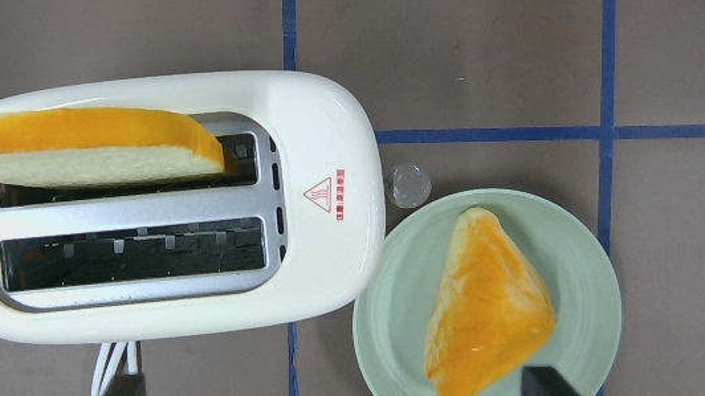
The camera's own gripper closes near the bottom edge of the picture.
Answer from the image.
Question: Does the toaster at (268, 243) lie on the left-hand or right-hand side of the gripper?
Answer: left

Question: What lateral offset separates the green plate at (394, 309) from the gripper's fingertips in inches?
Answer: 2.8 inches right

Question: Would the hand remain short of the green plate at (394, 309) following a 20 inches forward move along its axis?
Answer: no

